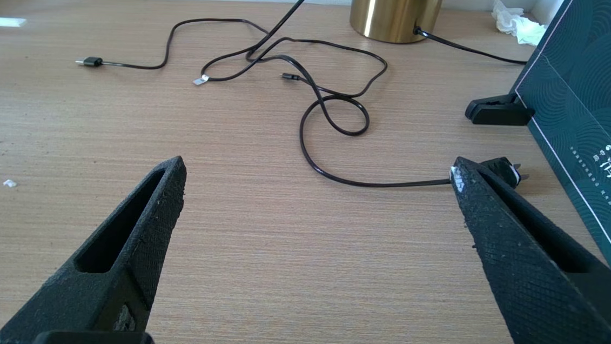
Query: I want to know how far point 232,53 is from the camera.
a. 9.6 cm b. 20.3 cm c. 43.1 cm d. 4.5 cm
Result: c.
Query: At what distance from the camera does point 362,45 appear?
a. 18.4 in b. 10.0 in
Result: a.
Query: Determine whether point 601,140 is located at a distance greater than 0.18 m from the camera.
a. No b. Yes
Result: b.
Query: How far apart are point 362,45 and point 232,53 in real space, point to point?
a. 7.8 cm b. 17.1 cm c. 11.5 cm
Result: b.
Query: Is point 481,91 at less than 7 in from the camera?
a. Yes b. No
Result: b.
